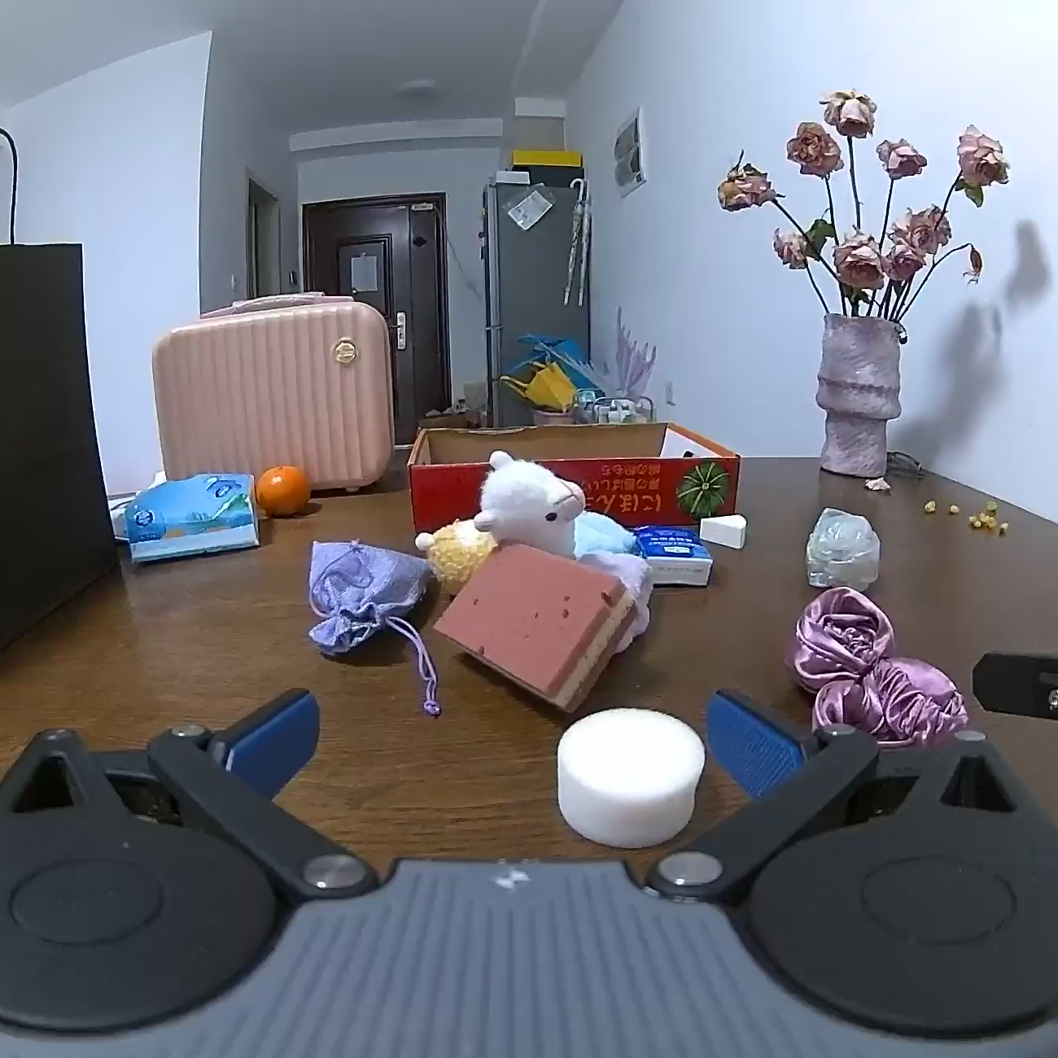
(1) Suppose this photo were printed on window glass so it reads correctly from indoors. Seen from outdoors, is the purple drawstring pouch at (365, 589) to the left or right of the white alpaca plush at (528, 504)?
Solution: Right.
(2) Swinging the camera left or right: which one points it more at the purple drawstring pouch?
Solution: Left.
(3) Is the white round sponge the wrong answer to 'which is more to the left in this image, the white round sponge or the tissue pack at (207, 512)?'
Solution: Yes.
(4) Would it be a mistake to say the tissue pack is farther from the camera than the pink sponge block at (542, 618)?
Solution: No.
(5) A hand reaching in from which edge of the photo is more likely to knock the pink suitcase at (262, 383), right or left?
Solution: Left.
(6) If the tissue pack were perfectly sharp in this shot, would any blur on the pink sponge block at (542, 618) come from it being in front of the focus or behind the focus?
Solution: In front of the focus.
